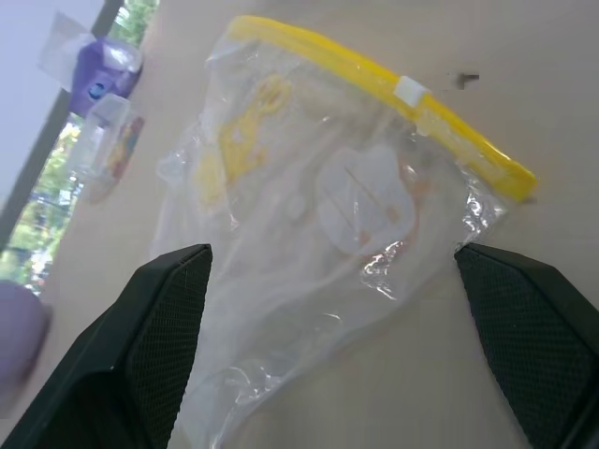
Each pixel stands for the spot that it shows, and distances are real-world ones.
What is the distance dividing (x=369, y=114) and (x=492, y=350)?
83 mm

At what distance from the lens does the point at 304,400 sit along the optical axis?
10.7 cm

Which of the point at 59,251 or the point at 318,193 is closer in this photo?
the point at 318,193

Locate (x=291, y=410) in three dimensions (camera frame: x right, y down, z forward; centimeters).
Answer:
(-0.2, 5.4, 10.8)

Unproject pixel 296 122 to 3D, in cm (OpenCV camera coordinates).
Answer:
(-0.2, -4.6, 16.0)

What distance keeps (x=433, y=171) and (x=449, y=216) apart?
0.048ft

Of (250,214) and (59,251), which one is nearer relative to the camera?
(250,214)

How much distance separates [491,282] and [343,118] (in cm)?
8.1

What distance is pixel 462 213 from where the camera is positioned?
9.8 cm

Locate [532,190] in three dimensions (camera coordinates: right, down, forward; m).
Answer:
(0.057, -0.009, 0.090)

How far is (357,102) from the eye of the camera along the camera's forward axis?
134mm

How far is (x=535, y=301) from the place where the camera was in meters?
0.069

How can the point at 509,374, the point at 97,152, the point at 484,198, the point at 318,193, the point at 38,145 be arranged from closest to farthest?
the point at 509,374 < the point at 484,198 < the point at 318,193 < the point at 97,152 < the point at 38,145

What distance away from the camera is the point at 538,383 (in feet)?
0.223

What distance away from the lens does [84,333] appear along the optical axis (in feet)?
0.207

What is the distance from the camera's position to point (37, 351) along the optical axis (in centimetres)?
35.2

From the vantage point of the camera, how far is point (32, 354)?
0.347 metres

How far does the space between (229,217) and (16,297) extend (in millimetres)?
294

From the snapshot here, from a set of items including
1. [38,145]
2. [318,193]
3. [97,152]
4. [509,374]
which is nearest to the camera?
[509,374]

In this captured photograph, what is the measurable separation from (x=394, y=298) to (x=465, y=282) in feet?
0.061

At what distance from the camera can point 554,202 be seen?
8.6cm
